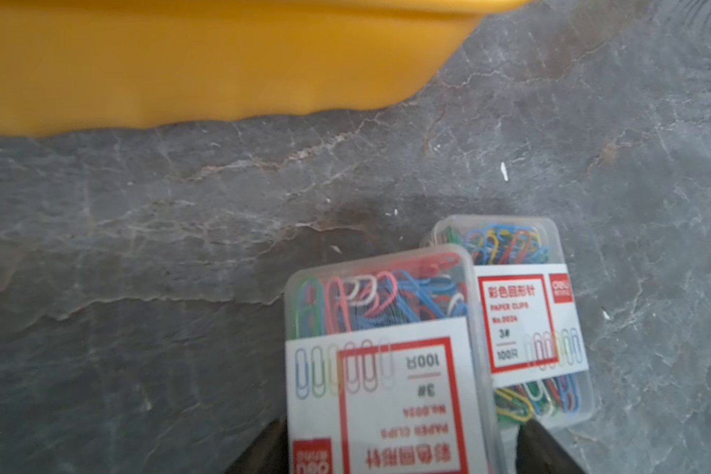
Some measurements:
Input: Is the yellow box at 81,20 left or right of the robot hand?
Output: Left, that's it.
